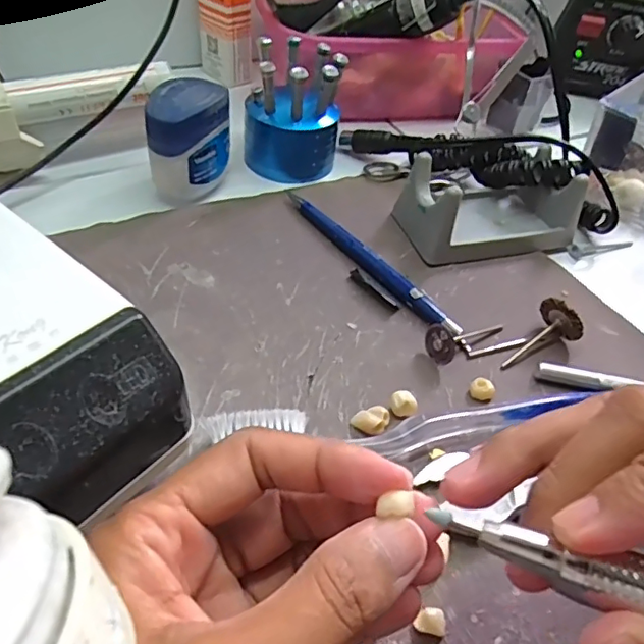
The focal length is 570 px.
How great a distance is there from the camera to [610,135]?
0.349m

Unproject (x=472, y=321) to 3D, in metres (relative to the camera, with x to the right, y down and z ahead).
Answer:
(0.074, 0.000, 0.280)

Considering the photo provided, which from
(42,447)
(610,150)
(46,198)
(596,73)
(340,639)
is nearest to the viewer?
(340,639)

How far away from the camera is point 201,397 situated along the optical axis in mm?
235

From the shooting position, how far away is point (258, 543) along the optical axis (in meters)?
0.161

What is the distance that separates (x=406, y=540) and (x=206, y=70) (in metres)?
0.421

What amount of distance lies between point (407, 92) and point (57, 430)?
0.369m

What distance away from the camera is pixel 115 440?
6.40 inches

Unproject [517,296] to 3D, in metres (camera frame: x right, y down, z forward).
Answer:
(0.104, -0.014, 0.303)

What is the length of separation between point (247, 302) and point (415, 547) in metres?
0.163

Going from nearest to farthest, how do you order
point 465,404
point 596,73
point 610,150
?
1. point 465,404
2. point 610,150
3. point 596,73

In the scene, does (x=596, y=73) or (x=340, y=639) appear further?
(x=596, y=73)

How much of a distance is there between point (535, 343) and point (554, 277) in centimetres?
6.2

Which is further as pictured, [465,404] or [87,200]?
[87,200]

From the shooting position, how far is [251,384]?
0.243 m

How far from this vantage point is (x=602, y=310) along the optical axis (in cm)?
29.9

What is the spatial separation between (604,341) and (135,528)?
239 mm

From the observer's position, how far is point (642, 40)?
46.7 centimetres

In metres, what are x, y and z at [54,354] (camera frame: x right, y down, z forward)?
(-0.074, 0.009, 0.158)

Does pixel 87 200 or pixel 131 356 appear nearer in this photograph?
pixel 131 356

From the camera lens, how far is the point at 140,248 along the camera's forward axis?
0.295 meters

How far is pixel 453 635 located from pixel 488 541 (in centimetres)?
7.4

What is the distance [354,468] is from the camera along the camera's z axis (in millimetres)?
146
